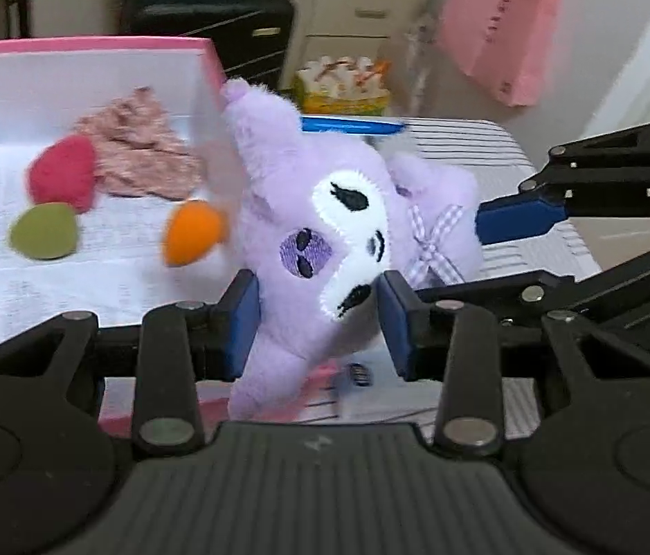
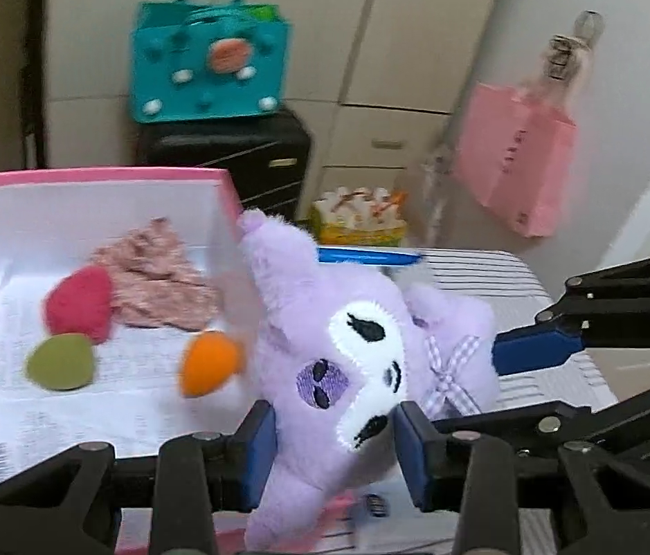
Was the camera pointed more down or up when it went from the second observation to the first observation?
Down
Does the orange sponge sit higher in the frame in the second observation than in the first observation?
No
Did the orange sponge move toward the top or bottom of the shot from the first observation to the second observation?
Bottom
